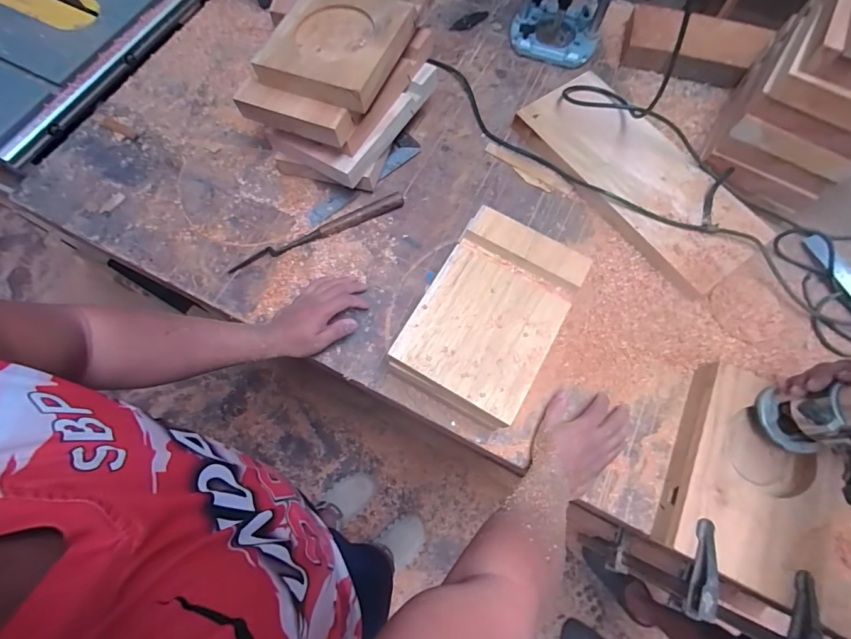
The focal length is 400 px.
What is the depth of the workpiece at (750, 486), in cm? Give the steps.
Edges: (750, 372), (750, 591)
Actual size ≈ 28.4 cm
Apparent size = 591 − 372 = 219 px
Distance = focal length × actual size ÷ apparent size = 400 × 28.4 ÷ 219 = 51.9 cm
